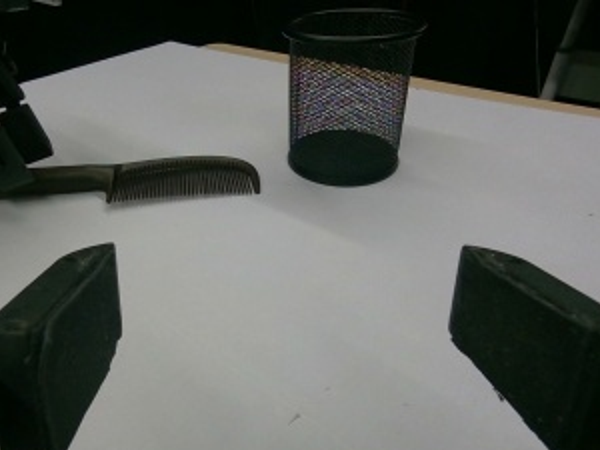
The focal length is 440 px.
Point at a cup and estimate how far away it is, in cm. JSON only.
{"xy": [353, 45], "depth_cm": 24.7}
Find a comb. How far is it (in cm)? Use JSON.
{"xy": [199, 175], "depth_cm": 31.5}
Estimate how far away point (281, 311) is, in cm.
21.5
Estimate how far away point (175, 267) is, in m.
0.25
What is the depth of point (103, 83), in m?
0.52
